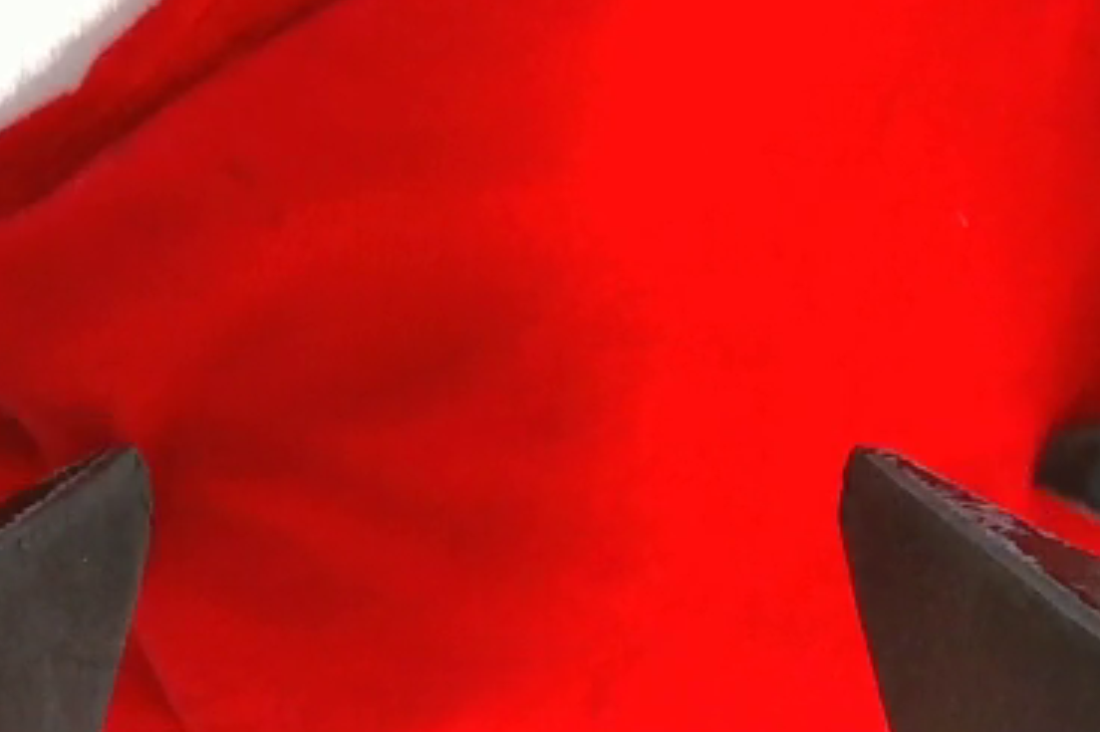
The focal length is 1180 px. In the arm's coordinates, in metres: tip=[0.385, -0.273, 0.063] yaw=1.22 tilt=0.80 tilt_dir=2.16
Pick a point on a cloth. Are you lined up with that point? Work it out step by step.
Cloth: at (587, 357)
Spot straight below the gripper: (397, 417)
Error right in the image ≈ 0.030 m
Error up in the image ≈ 0.006 m
Image right, in the arm's axes = (cos(yaw), sin(yaw)) = (cos(1.22), sin(1.22)) = (0.344, 0.939)
Image up, in the arm's axes = (-sin(yaw), cos(yaw)) = (-0.939, 0.344)
Move = error right × image right + error up × image up = 0.030 × (0.344, 0.939) + 0.006 × (-0.939, 0.344) = (0.005, 0.030) m
New position = tip + move = (0.385, -0.273) + (0.005, 0.030) = (0.390, -0.243) m
Length of the move = √(0.005² + 0.030²) = 0.030 m
Lined up (within 0.02 m)? 0.030 ≥ 0.02, so no
